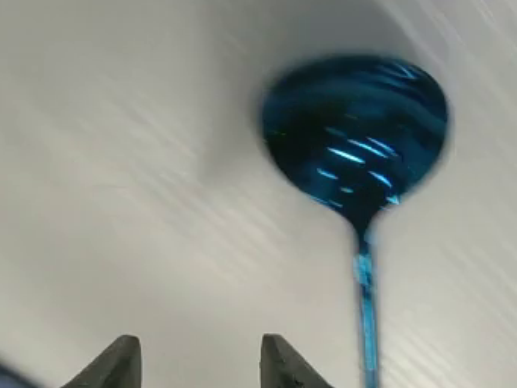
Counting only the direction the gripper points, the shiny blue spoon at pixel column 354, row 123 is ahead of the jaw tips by 2.9 centimetres.
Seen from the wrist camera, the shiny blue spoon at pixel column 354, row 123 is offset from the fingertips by 3.5 centimetres right.
